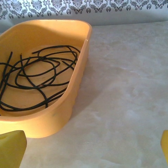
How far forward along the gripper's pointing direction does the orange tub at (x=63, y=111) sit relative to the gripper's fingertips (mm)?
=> 62
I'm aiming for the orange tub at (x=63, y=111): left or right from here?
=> left
